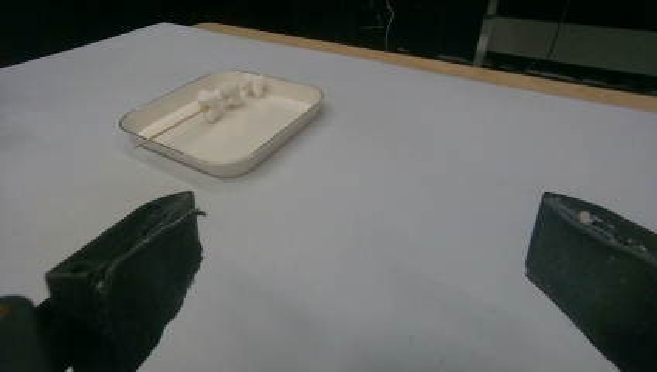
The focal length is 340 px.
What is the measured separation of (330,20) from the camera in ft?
4.95

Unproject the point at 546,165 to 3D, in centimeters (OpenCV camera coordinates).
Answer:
(17.5, -1.8, 26.7)

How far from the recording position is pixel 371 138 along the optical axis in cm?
30.3

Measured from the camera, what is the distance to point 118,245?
62 mm

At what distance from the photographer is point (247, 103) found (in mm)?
361

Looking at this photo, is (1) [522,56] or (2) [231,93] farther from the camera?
(1) [522,56]

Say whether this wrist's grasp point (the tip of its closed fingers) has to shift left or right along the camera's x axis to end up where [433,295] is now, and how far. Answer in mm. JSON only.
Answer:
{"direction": "right", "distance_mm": 49}

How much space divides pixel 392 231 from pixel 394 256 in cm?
2.0

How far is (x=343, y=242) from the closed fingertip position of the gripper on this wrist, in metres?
0.11

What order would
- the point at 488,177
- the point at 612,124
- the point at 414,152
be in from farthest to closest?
the point at 612,124, the point at 414,152, the point at 488,177

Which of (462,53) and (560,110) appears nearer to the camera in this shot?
(560,110)

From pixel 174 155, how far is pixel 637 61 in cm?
172.3

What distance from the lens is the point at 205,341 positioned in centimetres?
16.8

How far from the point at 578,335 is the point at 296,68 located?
1.275 ft

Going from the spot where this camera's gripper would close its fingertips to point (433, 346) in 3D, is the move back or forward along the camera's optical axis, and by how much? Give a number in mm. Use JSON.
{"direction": "forward", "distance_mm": 51}

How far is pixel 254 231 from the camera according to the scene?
0.732 ft

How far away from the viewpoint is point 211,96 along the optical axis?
13.47 inches

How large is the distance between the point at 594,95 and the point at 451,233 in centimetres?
29.9

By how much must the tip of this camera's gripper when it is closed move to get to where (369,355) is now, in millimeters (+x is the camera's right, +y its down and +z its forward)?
(11, 73, 49)

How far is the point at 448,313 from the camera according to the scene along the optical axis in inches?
6.93

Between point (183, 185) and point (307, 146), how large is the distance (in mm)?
107

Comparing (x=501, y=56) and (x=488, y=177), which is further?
(x=501, y=56)

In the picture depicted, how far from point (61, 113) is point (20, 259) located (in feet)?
0.70

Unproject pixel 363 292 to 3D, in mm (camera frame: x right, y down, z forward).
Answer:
(20, 59, 187)

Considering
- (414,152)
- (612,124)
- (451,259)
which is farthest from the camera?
(612,124)

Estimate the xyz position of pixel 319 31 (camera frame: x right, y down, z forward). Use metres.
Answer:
(-0.031, -0.682, 1.473)

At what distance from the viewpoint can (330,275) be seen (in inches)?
7.71
